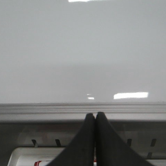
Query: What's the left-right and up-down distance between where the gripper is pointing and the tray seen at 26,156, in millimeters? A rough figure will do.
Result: 117 left, 152 down
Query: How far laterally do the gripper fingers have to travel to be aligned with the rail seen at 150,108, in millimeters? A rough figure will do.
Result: 57 right
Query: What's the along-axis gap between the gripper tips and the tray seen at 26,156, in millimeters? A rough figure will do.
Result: 128
